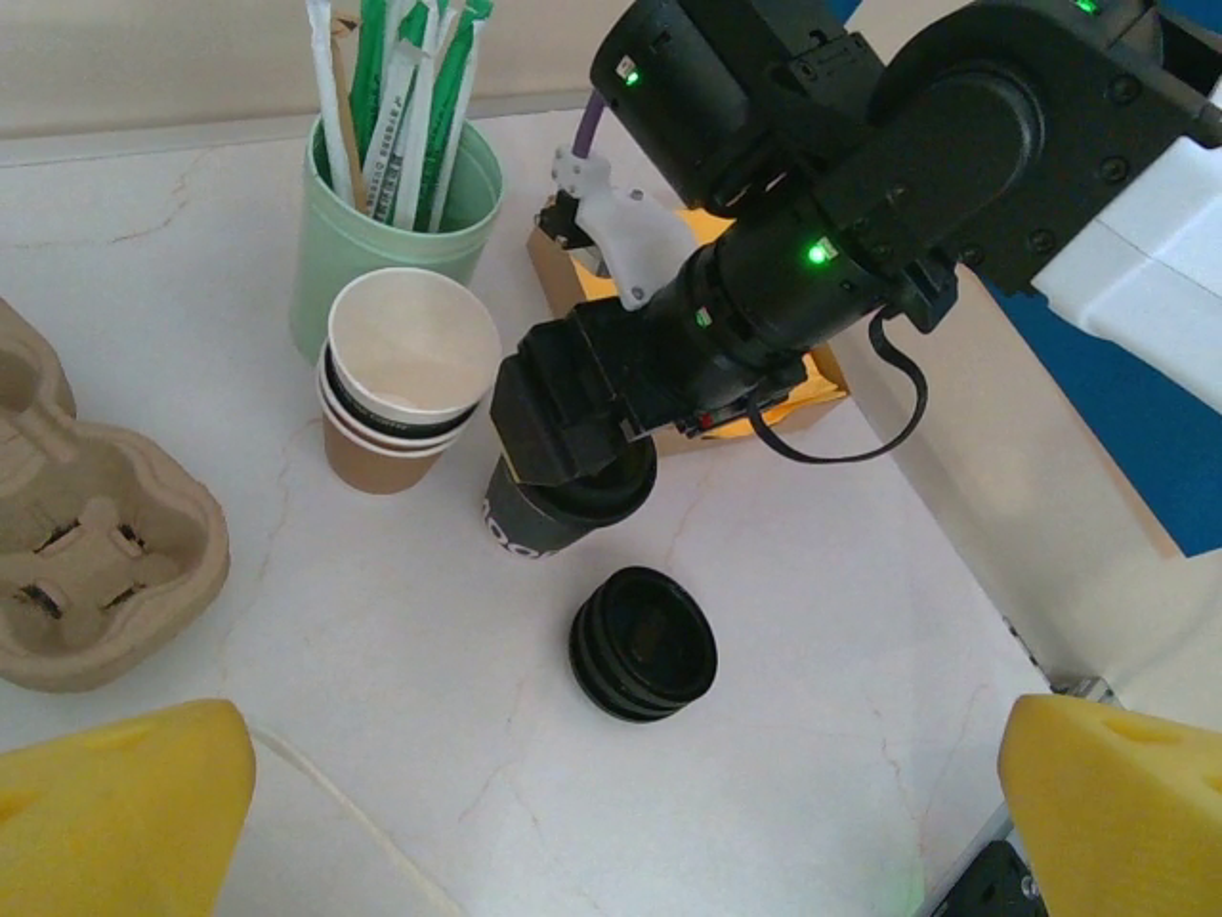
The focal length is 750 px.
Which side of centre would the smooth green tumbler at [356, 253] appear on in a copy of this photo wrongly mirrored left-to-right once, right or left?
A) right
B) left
A)
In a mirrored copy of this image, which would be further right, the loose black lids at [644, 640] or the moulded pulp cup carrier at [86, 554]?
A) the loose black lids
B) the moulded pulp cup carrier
B)
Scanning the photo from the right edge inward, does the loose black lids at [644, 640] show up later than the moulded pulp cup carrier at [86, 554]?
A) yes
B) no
B)
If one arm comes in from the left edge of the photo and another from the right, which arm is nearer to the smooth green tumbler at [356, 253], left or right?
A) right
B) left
B)
